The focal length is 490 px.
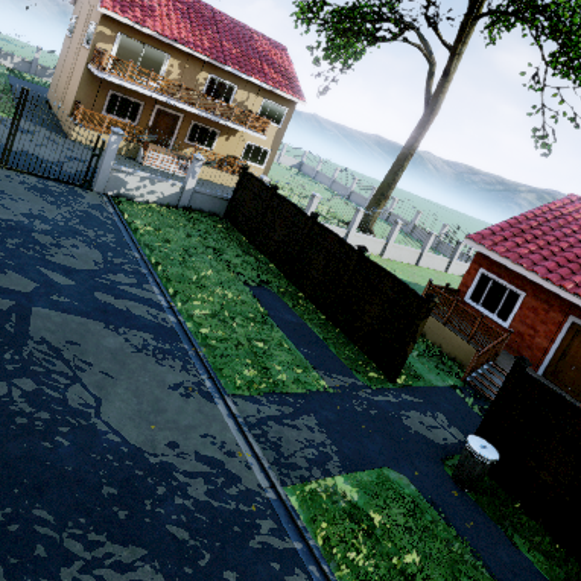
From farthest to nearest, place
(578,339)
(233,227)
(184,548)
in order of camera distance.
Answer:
(233,227), (578,339), (184,548)

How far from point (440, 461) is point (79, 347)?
302 inches

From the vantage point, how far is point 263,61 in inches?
1199

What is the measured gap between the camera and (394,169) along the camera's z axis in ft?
106

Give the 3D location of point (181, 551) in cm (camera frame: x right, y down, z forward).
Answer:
(-135, 322, 670)

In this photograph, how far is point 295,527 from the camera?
7.85 m

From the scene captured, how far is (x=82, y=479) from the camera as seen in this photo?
7015 millimetres

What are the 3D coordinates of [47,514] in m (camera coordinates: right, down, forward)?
(-2.90, 2.63, 6.39)

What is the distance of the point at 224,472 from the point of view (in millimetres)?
8211

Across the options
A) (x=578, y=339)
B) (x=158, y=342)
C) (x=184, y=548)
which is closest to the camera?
(x=184, y=548)

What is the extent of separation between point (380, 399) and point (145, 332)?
579cm

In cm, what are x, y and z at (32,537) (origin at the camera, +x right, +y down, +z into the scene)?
(-291, 274, 608)

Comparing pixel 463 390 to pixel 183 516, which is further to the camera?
pixel 463 390

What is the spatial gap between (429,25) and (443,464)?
2589 centimetres

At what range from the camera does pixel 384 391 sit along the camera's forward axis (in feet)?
41.5

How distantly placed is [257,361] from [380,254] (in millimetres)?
17889

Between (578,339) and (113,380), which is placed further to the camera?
(578,339)

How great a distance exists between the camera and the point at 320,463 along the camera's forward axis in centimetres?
927

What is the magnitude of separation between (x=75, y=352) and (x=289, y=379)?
4519 mm

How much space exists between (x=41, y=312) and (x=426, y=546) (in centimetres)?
817

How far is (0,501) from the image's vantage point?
6299mm

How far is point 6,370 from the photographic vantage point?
8222 mm

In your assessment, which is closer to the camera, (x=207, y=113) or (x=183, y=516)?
(x=183, y=516)
